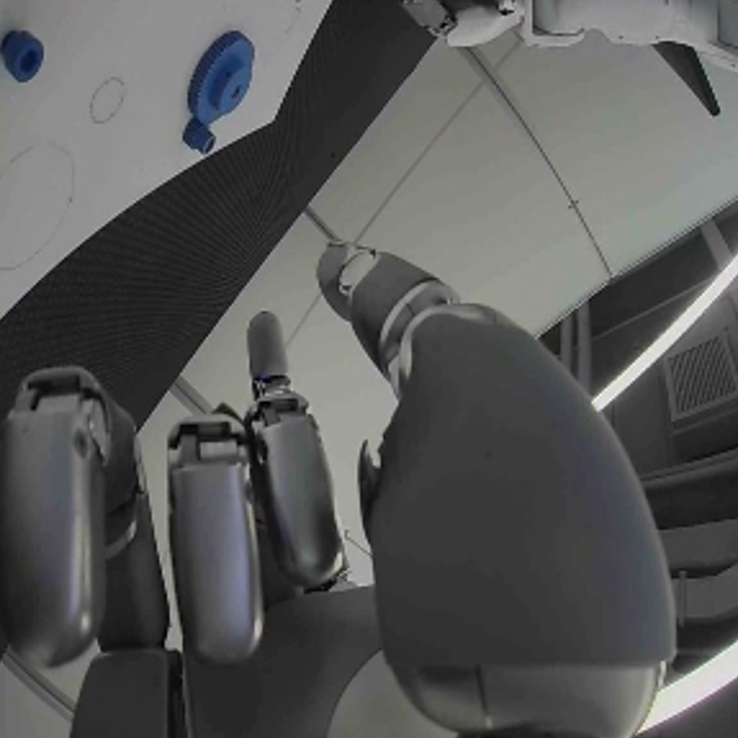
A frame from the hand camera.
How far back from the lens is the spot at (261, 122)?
Close to 355 millimeters.
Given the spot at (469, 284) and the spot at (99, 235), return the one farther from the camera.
That would be the spot at (469, 284).
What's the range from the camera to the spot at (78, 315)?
That's 246 millimeters.
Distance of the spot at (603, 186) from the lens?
It's 1173 millimeters away.
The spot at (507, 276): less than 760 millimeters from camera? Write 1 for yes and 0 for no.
0
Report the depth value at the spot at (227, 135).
I'd say 307 millimeters.
